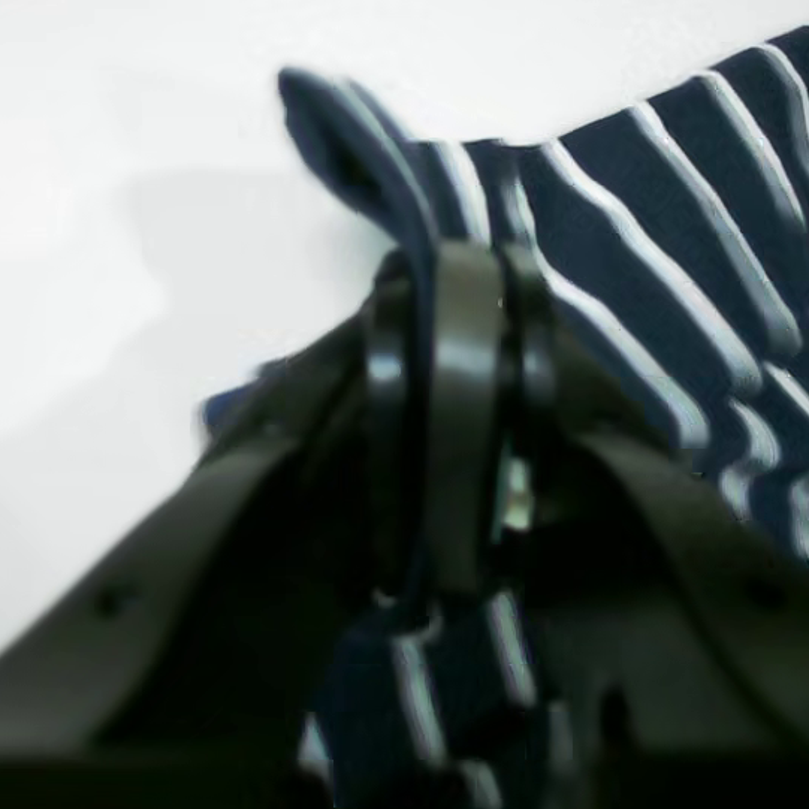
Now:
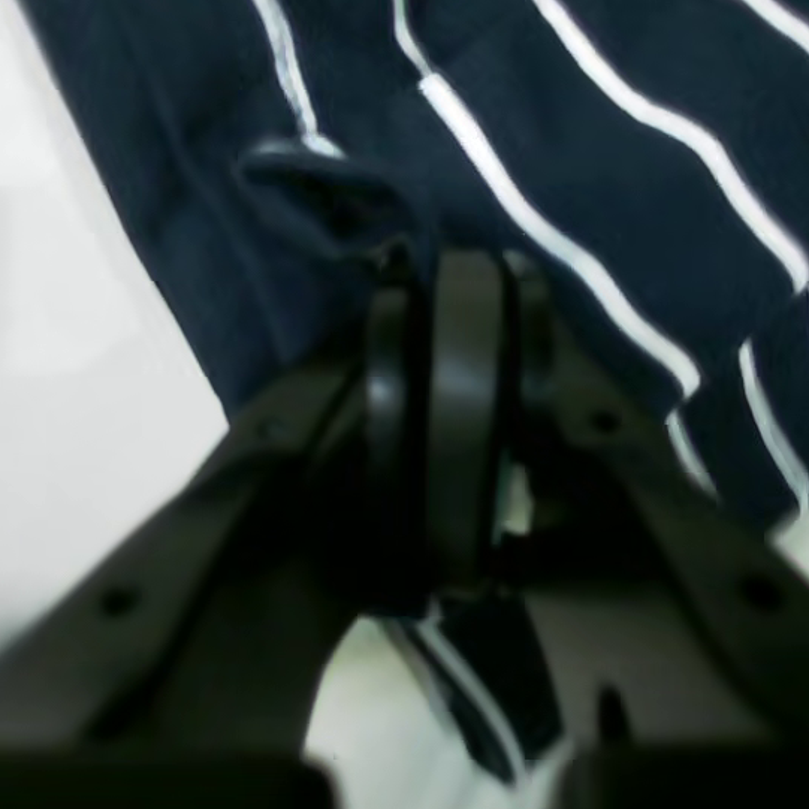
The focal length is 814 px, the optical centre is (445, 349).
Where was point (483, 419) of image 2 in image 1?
on the gripper
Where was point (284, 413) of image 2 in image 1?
on the gripper
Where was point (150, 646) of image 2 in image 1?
on the gripper
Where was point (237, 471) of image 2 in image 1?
on the gripper
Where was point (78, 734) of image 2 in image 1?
on the gripper
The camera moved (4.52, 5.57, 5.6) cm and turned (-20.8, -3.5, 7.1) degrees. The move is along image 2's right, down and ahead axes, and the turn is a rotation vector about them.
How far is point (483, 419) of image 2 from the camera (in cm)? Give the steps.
Same point in image 1: it moves with the camera, so can't triangulate
Estimated depth: about 9.6 cm
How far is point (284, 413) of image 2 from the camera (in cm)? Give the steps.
Same point in image 1: it moves with the camera, so can't triangulate
Estimated depth: about 9.3 cm
